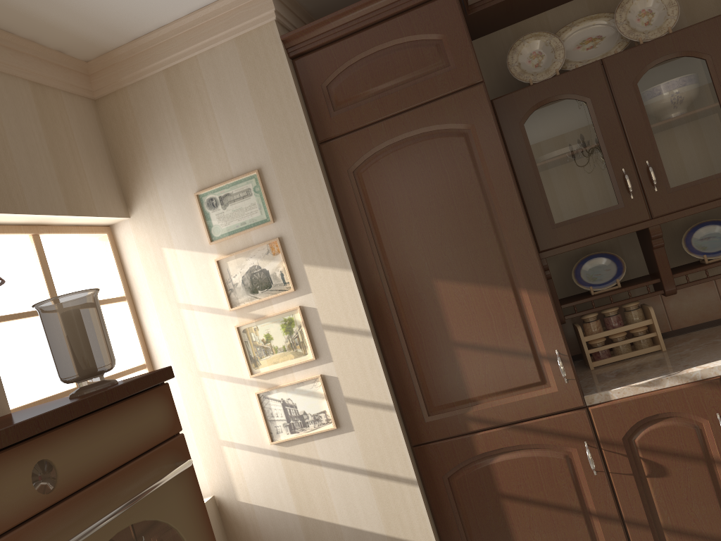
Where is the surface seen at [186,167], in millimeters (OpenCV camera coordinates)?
(-645, -382, 2311)

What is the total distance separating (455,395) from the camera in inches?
84.3

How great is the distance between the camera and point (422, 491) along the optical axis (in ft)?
7.13

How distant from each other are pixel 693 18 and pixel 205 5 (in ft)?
6.05

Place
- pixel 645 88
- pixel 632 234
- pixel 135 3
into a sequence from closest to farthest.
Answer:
1. pixel 135 3
2. pixel 645 88
3. pixel 632 234

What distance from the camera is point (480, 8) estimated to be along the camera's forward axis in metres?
2.32

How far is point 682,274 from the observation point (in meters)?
2.28

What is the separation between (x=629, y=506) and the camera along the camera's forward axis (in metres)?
2.01

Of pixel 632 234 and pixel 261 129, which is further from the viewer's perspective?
pixel 632 234

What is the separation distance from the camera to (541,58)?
2400 mm

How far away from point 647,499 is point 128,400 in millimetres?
1629

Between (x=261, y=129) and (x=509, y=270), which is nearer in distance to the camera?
(x=509, y=270)

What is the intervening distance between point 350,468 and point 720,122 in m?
1.76

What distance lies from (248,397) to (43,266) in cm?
83

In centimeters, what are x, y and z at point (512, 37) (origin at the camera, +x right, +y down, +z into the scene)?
(63, -97, 259)

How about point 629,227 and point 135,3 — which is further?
point 629,227

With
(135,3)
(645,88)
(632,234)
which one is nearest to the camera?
(135,3)

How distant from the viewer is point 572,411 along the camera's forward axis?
204 cm

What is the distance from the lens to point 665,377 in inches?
77.7

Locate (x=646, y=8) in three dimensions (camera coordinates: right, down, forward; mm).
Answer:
(1053, -967, 2303)

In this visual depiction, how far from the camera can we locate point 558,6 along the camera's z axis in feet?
8.32

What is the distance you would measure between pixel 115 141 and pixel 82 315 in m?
1.22

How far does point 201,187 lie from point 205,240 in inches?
7.7
